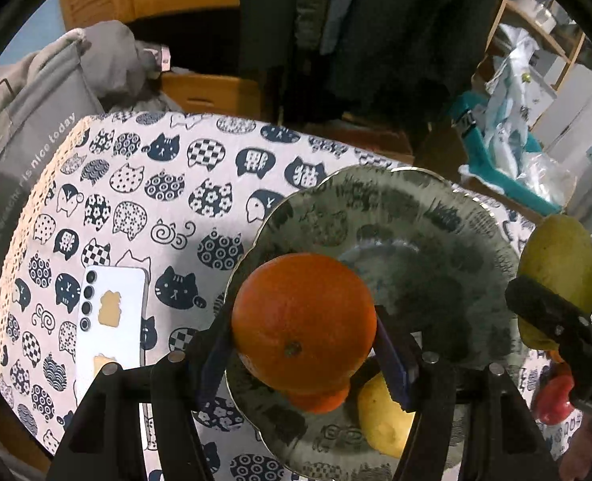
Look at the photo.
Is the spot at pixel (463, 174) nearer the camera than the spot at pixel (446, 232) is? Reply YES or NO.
NO.
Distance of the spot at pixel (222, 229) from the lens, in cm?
About 20.6 centimeters.
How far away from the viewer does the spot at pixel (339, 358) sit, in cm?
About 8.3 centimeters.
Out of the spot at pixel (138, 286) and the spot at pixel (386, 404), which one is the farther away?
The spot at pixel (138, 286).
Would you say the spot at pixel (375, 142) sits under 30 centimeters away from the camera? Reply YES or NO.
NO.
